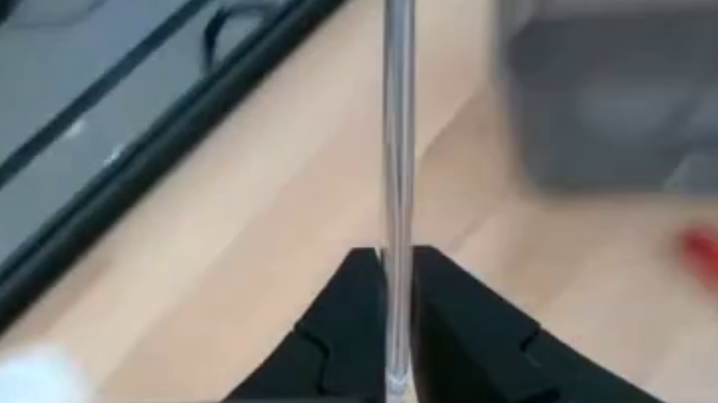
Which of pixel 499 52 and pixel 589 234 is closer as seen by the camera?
pixel 589 234

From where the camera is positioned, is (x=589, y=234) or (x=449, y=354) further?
(x=589, y=234)

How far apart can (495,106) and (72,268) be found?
24.1 cm

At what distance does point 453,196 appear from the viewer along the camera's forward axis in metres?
0.320

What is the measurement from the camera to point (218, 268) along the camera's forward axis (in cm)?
32.5

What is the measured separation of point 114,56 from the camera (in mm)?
1715

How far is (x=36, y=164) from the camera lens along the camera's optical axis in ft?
5.138

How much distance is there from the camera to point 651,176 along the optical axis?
283mm

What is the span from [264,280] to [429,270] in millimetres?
230

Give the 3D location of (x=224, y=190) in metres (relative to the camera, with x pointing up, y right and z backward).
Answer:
(0.006, -0.074, -0.350)

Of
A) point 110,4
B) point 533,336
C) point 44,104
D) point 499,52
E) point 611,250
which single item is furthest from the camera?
point 110,4

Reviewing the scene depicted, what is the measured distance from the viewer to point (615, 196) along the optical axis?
302mm

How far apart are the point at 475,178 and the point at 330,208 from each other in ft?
0.244

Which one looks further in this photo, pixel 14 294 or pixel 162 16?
pixel 162 16

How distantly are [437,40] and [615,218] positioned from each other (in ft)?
0.478

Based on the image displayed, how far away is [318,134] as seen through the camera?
357 millimetres

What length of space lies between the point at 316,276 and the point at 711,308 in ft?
0.555

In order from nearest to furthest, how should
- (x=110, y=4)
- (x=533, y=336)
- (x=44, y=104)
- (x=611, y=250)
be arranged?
1. (x=533, y=336)
2. (x=611, y=250)
3. (x=44, y=104)
4. (x=110, y=4)

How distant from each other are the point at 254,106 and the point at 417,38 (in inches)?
4.13

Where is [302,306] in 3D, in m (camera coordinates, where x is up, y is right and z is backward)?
(-0.049, -0.027, -0.306)

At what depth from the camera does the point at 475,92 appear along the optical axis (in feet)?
1.151

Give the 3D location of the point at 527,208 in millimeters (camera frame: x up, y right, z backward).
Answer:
(-3, 79, -309)

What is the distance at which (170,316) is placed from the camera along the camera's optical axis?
315 mm
